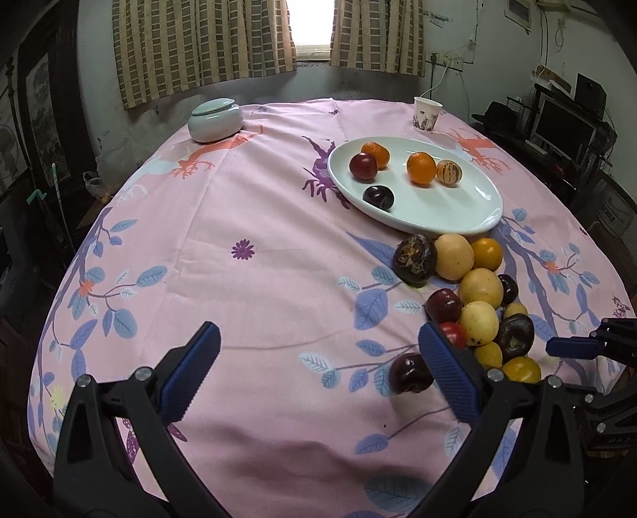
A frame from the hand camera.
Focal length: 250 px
depth of point 122,319 (millimetres): 180
extra depth of point 119,246 over point 383,301 (millimetres): 42
point 143,126 depth value (millimetres): 955
